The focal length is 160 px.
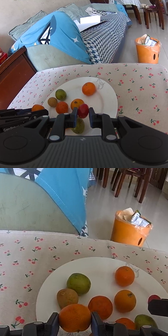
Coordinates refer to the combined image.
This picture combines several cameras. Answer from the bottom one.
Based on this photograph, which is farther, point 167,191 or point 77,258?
point 167,191

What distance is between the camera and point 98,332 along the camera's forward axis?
0.318 ft

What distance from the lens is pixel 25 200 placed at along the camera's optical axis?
0.30 meters

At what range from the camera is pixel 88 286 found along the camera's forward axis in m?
0.22

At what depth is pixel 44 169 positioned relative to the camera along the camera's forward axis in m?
0.26

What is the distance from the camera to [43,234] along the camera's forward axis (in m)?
0.34

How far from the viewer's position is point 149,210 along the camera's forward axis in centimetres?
191.9

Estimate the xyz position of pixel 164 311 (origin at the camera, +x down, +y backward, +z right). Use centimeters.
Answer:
(6.3, -15.4, 9.1)

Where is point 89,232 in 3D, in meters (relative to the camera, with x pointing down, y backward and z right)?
(-0.131, -1.101, 0.038)

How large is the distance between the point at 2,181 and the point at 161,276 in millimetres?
368

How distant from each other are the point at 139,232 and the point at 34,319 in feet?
2.13

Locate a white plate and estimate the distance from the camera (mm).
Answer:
(97, 264), 278 mm

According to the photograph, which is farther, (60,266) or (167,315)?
(60,266)

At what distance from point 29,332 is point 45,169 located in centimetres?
27.2

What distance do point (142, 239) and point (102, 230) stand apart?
441mm

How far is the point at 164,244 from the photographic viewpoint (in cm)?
121.2

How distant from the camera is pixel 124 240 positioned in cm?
77.1

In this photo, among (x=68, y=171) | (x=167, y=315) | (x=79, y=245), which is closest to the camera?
(x=167, y=315)
